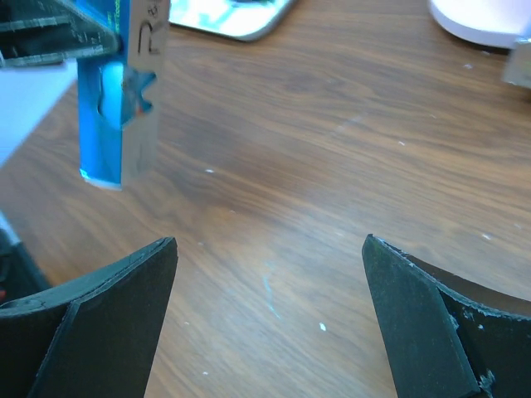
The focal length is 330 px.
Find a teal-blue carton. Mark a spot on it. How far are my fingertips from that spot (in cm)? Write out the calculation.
Where the fingertips would meet: at (269, 243), depth ≈ 14.9 cm
Teal-blue carton: at (120, 83), depth ≈ 23.8 cm
Ahead = object depth - fingertip depth = 23.8 - 14.9 = 8.9 cm
Right of the fingertips ≈ -11.0 cm
Down from the fingertips ≈ -10.7 cm
Straight-line distance = √(ahead² + right² + down²) = √(8.9² + (-11.0)² + (-10.7)²) = 17.7 cm
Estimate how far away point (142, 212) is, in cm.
39.6
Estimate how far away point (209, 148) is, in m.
0.40
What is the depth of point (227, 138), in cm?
39.0
